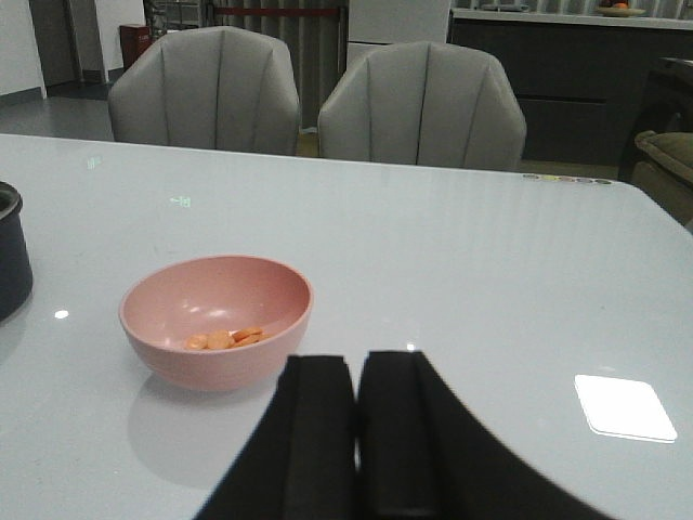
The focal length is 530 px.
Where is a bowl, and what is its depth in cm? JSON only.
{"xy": [218, 320], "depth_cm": 43.0}
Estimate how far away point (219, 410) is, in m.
0.364
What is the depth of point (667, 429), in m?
0.366
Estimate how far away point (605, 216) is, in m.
0.728
